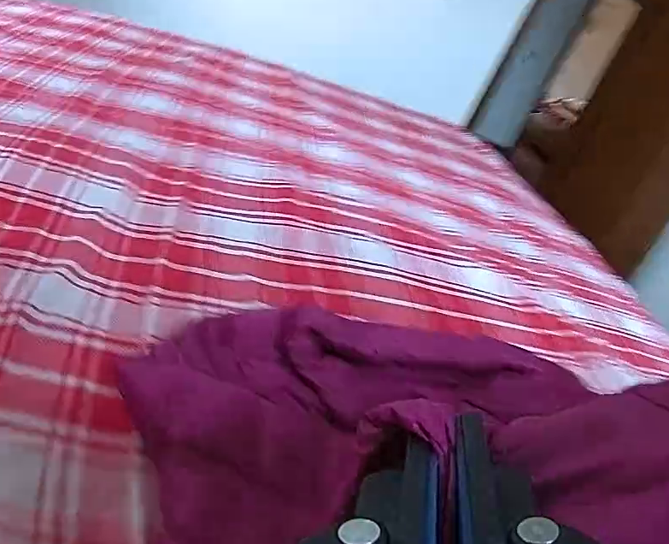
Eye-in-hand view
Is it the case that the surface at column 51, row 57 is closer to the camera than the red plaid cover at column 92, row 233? nope
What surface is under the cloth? A red and white plaid cover.
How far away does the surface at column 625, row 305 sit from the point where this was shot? 82.8 centimeters
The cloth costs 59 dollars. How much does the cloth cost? The cloth costs 59 dollars.
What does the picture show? A gripper with two dark jaws is at a crumpled purple cloth lying on a red and white plaid cover.
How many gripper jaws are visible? Two.
